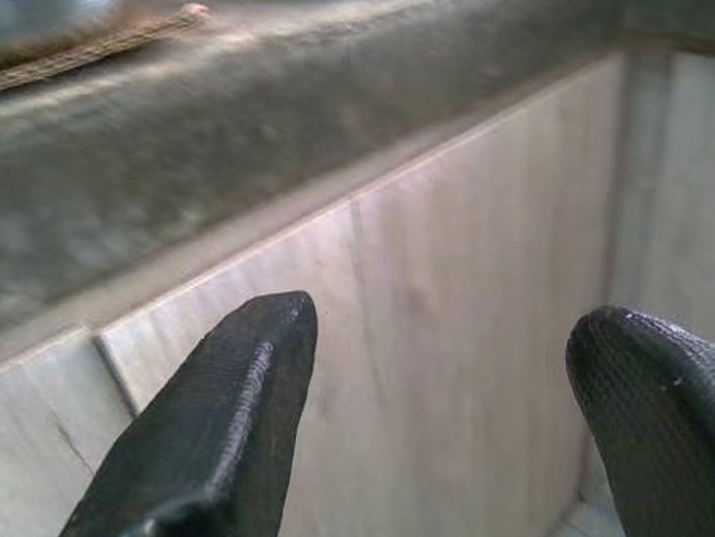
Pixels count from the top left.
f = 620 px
1. Please tell me the depth of pixel (342, 267) as seen from the camera.
17 inches.
2. From where this photo was taken, how far away is pixel (11, 519)?
12 inches.
3. Less than 5 inches between the lens and pixel (0, 127)? (yes/no)
No.
4. Range to pixel (96, 339)?
12 inches.
5. Please determine how far apart pixel (336, 20) and pixel (96, 339) are.
8 inches.
6. Pixel (404, 403) and pixel (477, 12): which is further from the camera?
Pixel (404, 403).
7. I'd like to know the distance between pixel (404, 403) and pixel (0, 127).
15 inches.
8. Please report the distance between the lens and pixel (336, 20).
14 inches.
